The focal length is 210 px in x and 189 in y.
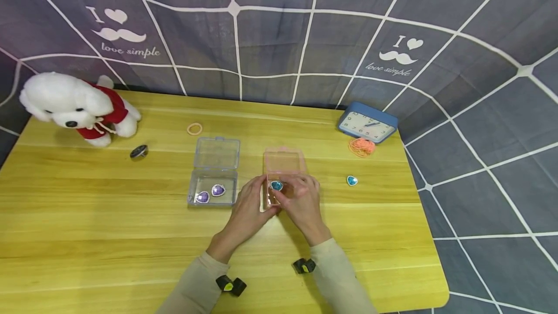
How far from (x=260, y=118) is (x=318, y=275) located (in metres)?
0.458

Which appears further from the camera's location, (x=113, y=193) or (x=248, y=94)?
(x=248, y=94)

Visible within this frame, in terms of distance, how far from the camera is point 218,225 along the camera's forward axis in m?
0.456

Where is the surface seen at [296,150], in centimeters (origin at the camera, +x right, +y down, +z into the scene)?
(3.6, -2.1, 57.4)

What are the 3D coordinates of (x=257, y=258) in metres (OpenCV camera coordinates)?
(-0.054, 0.240, 0.445)

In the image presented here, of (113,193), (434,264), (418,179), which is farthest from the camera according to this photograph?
(418,179)

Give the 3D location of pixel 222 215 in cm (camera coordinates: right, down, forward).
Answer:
(-13.4, 14.5, 46.7)

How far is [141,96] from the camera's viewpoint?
574mm

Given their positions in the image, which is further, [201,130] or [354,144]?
[354,144]

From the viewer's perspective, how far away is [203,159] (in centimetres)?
54.1

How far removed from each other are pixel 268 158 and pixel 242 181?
0.095 meters

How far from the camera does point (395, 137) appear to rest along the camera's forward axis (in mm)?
678

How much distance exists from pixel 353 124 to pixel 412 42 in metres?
0.248

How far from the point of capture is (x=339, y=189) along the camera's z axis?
0.562 meters

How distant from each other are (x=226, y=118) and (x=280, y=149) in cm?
18.6

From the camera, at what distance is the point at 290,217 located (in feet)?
1.408

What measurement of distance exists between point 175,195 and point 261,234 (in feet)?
0.713

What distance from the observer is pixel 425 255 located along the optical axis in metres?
0.522

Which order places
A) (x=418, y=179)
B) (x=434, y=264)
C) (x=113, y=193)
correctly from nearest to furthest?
(x=113, y=193) < (x=434, y=264) < (x=418, y=179)

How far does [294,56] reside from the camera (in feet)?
1.686

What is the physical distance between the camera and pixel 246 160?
0.546 metres

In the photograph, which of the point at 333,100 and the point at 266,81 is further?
the point at 333,100

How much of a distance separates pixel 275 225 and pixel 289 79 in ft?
1.385
